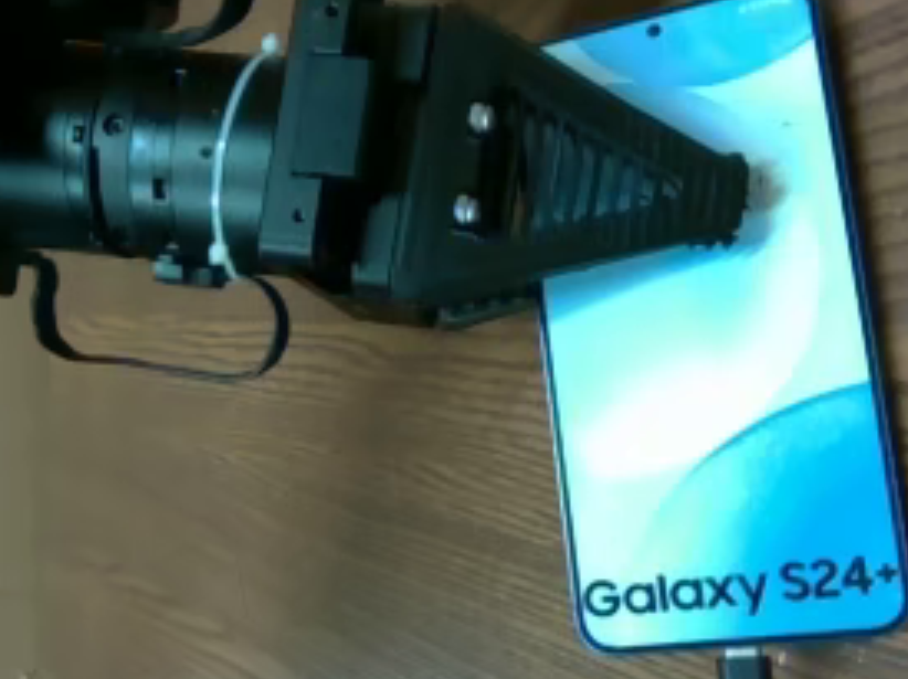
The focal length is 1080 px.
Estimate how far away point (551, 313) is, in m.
0.283
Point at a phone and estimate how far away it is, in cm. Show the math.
Pixel: (734, 521)
Edge pixels: (546, 350), (870, 301)
Size in the image = sqrt((870 - 546)**2 + (350 - 301)**2) = 328 px
Actual size ~ 7.7 cm
Distance = focal length * actual size / size in the image = 1080 * 7.7 / 328 = 25.4 cm
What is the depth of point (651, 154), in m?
0.246
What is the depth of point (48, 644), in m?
0.856
